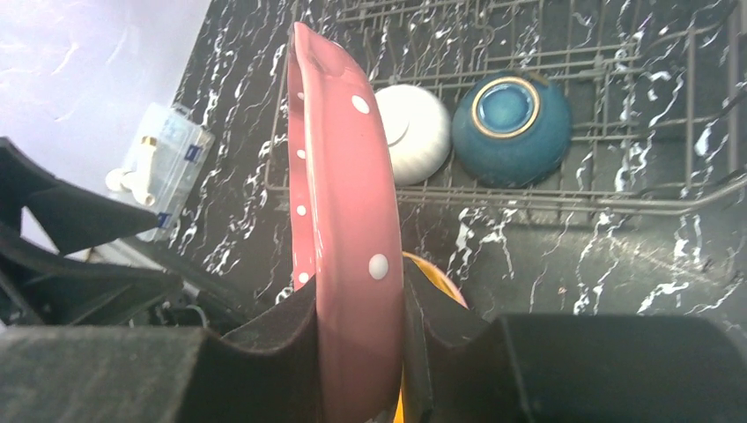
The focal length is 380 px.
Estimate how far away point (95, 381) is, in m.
0.030
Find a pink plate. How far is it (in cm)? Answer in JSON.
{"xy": [343, 198], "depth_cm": 10.2}
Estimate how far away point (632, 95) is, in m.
0.382
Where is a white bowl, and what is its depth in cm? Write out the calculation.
Location: (416, 119)
Edge pixels: (407, 84), (428, 177)
Size in the image = √((428 - 407)² + (177 - 84)²) = 95 px
Actual size ≈ 10.5 cm
Depth = focal length × actual size / size in the image = 380 × 10.5 / 95 = 42.0 cm
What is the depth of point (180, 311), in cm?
53.9
